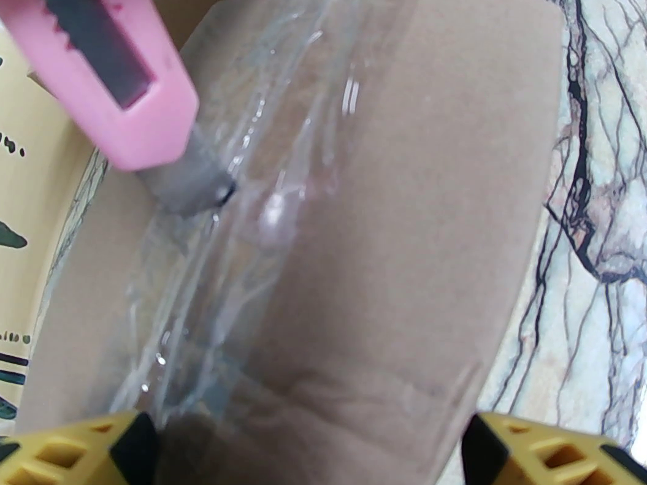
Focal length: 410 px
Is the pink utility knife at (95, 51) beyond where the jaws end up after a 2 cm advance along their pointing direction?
no
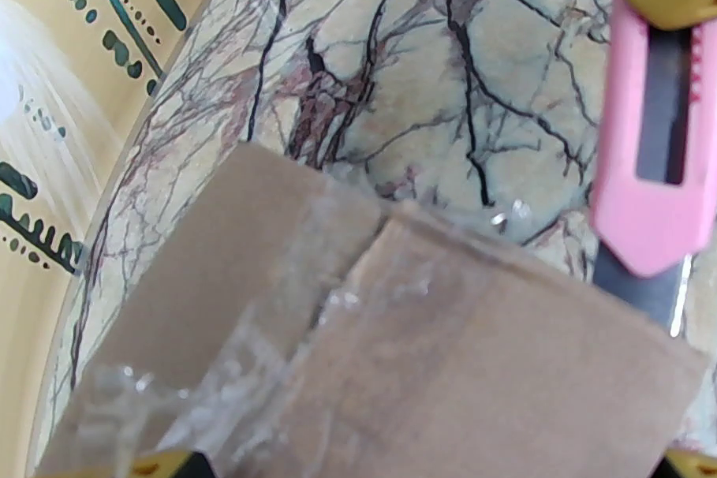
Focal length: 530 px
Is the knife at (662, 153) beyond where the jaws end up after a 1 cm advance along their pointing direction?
yes
